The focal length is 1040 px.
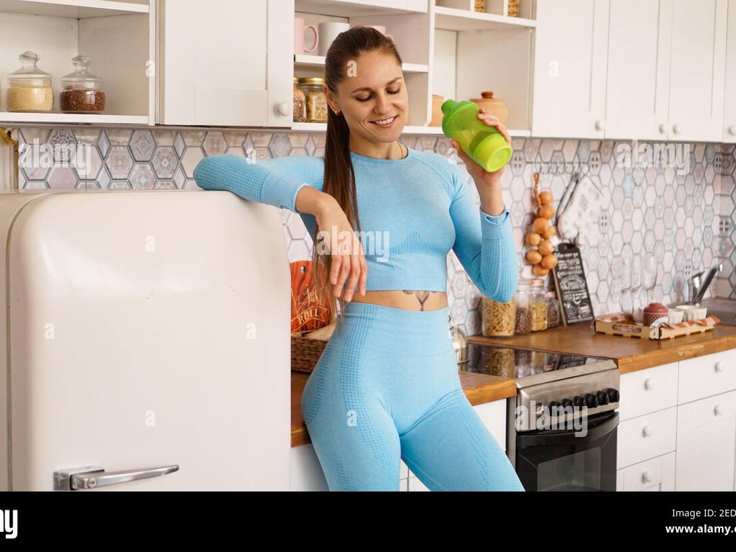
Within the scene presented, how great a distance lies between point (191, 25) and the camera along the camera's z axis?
227 cm

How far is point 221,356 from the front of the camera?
1877 mm

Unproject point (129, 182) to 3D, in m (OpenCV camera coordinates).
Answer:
(-0.60, -0.24, 2.61)

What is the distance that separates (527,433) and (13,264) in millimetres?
1566

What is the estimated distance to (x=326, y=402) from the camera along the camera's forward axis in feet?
6.89

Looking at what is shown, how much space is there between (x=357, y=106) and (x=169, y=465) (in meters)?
0.80

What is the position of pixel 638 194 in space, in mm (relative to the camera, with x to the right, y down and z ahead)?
(1110, -333, 4290)

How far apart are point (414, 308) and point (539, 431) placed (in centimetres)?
83

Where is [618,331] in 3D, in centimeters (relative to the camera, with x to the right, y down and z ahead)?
(88, 19, 368)

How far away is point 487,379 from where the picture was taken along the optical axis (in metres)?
2.75

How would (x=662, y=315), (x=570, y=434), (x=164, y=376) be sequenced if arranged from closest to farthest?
(x=164, y=376), (x=570, y=434), (x=662, y=315)

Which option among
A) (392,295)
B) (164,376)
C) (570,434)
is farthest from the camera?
(570,434)

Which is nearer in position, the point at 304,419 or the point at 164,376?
the point at 164,376

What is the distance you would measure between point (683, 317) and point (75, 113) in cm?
246

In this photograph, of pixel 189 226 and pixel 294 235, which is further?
pixel 294 235

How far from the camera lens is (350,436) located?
2041 millimetres

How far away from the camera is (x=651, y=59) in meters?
3.66

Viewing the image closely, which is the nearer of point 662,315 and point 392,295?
point 392,295

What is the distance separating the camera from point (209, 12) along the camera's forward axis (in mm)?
2308

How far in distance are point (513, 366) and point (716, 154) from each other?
215 centimetres

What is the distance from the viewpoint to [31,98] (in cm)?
217

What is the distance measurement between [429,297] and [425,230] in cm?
14

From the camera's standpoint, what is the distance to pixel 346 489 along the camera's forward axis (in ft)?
6.70
